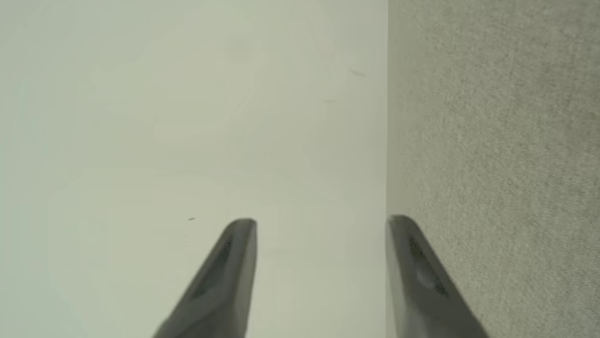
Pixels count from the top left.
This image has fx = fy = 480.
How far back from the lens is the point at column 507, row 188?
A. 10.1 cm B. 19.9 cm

B.

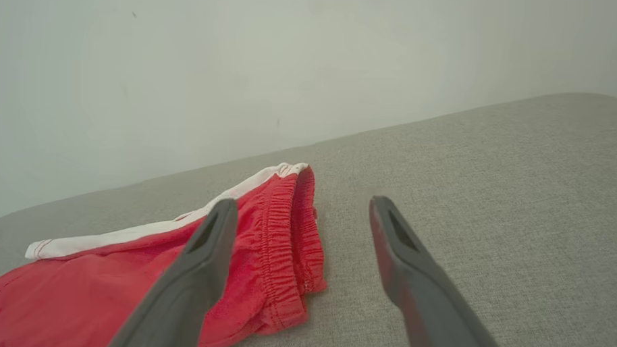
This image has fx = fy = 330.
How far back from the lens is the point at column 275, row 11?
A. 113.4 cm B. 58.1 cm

B.

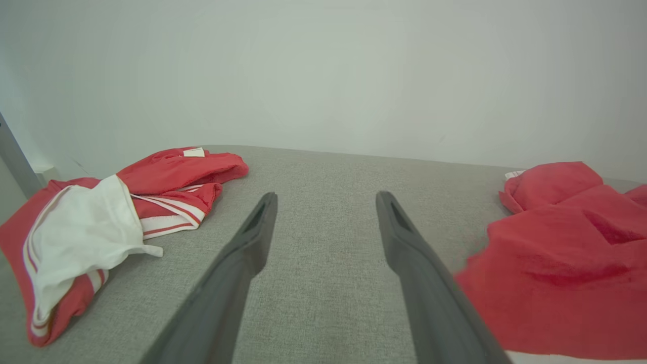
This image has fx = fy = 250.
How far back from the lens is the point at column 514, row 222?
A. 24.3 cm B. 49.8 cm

A.

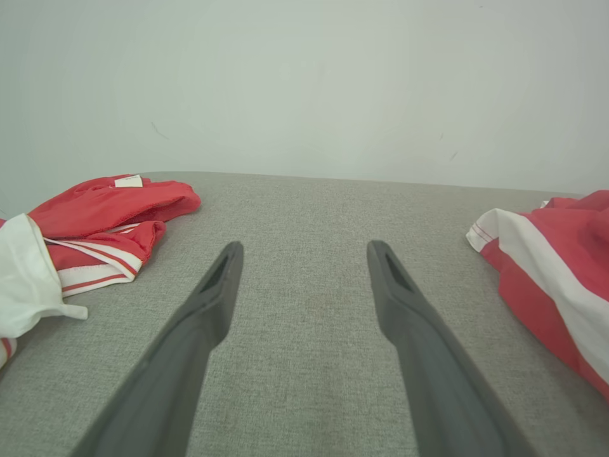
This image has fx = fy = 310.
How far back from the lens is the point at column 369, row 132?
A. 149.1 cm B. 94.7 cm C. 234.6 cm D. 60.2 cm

D.

